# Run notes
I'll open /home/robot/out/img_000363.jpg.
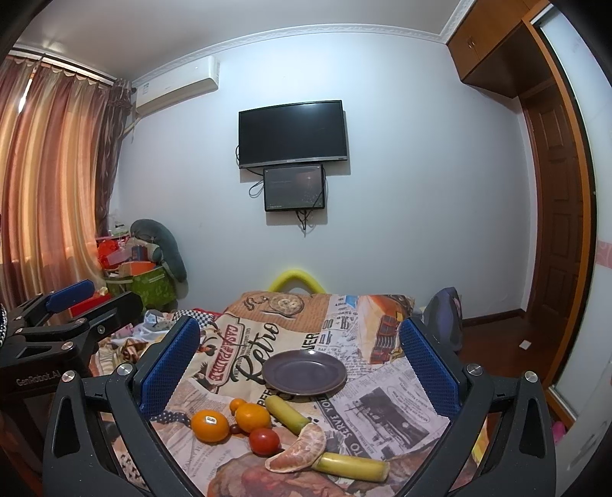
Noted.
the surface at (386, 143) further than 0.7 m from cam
yep
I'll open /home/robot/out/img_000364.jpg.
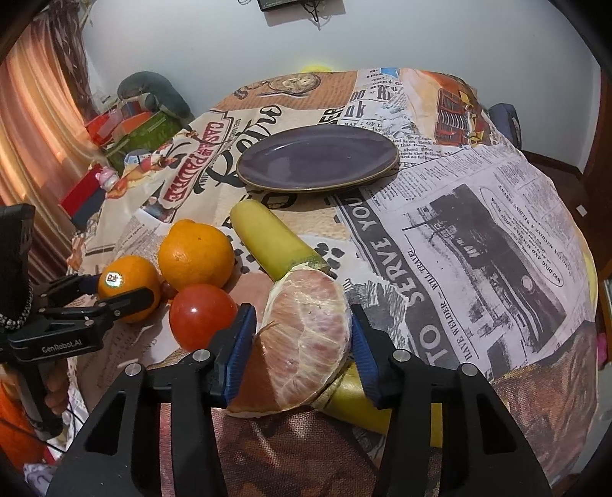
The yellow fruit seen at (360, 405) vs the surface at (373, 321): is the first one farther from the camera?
nope
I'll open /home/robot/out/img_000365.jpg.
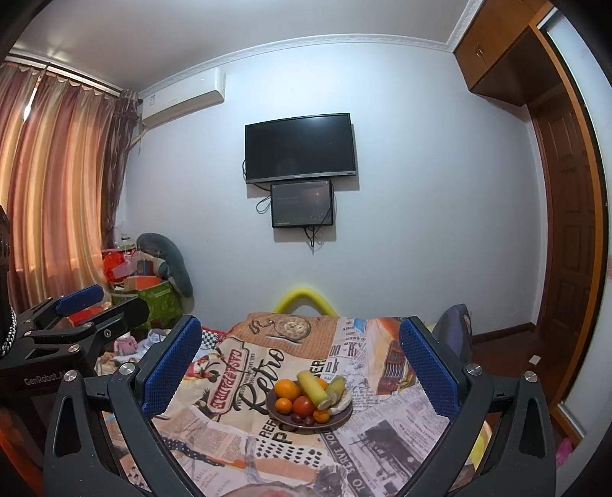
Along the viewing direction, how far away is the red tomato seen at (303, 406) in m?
0.4
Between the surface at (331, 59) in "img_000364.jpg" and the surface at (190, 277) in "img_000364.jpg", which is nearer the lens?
surface at (190, 277) in "img_000364.jpg"
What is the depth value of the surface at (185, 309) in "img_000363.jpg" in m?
1.8
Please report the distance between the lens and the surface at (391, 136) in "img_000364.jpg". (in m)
0.3
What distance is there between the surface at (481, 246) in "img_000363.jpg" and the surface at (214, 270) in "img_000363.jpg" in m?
2.1
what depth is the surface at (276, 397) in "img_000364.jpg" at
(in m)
0.1
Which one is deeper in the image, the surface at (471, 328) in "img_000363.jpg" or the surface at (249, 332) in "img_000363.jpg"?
surface at (471, 328) in "img_000363.jpg"
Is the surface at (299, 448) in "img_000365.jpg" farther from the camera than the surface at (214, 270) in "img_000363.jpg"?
nope
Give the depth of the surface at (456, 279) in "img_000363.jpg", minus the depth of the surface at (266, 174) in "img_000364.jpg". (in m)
1.2
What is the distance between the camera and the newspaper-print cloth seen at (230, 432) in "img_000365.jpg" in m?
0.4
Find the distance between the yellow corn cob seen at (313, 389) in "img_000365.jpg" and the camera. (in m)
0.4
